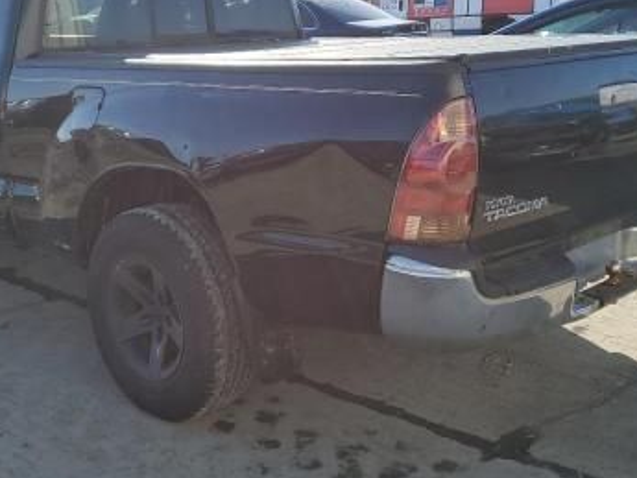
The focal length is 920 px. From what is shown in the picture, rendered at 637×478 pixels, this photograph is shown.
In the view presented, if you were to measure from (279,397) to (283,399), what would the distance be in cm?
3

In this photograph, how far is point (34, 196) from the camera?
149 inches

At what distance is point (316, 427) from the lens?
340 cm

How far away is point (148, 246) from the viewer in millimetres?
3229

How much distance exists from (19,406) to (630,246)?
236 centimetres

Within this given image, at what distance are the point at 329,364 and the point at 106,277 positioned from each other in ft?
3.46

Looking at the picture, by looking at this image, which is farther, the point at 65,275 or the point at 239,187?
the point at 65,275

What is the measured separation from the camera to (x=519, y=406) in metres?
3.53

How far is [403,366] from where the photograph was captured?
3943 mm

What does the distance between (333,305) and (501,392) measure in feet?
3.85

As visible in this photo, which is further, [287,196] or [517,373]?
[517,373]

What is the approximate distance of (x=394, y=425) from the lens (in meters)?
3.40

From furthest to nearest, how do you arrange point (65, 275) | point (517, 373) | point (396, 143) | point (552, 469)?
point (65, 275)
point (517, 373)
point (552, 469)
point (396, 143)

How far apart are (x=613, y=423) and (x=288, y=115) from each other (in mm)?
1679

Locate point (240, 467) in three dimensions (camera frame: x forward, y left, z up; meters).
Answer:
(3.11, 0.26, -0.78)

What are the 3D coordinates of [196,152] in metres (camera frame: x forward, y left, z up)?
(3.02, 0.40, 0.29)

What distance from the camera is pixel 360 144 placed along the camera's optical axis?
2607 mm

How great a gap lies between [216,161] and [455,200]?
2.70 ft

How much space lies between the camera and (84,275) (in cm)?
528

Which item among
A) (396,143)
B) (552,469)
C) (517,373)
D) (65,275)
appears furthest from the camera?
(65,275)

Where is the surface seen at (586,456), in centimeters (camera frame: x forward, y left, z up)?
(314, -90, -73)

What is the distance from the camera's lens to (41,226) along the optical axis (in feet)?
12.5

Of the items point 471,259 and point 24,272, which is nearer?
point 471,259
